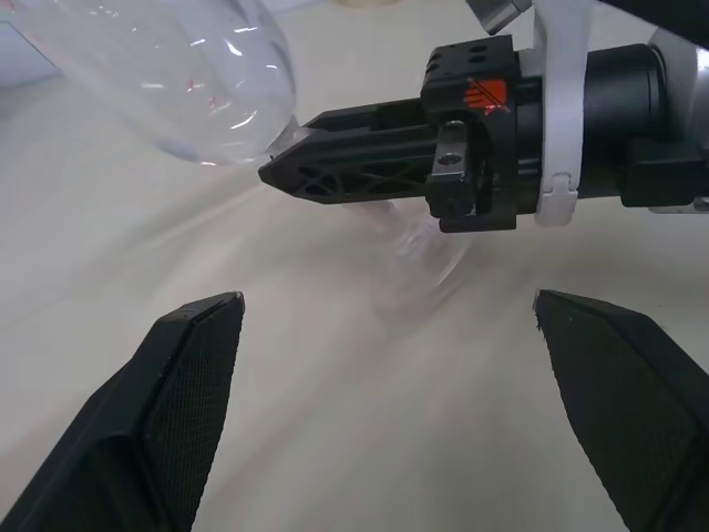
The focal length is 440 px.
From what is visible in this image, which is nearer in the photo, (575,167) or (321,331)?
(575,167)

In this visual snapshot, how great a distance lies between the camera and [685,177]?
0.120 m

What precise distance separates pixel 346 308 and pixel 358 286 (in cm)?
1.5

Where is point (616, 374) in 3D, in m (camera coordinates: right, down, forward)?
(0.044, 0.018, 0.072)

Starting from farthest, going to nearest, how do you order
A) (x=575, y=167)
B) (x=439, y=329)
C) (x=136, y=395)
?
(x=439, y=329) → (x=575, y=167) → (x=136, y=395)

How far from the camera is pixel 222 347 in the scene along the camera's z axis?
87mm

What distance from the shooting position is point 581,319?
84 millimetres

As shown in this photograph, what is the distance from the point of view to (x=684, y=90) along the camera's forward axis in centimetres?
11.7

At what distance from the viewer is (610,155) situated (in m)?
0.131

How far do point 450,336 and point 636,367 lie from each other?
0.416 ft

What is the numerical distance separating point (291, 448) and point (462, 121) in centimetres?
12.9

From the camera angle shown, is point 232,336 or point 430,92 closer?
point 232,336

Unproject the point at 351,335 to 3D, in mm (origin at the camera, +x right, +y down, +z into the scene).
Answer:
(-1, 31, 200)

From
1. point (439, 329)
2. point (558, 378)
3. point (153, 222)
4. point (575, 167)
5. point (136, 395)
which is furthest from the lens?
point (153, 222)

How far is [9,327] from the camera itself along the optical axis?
226 mm

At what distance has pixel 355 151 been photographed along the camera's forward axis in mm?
149

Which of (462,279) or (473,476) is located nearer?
(473,476)

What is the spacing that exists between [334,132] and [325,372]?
99 millimetres

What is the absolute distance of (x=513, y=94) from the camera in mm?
126

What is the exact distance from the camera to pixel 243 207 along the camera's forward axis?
28.5 centimetres

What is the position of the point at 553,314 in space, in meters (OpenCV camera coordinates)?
(0.044, 0.010, 0.095)

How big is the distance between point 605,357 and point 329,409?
11.9 centimetres
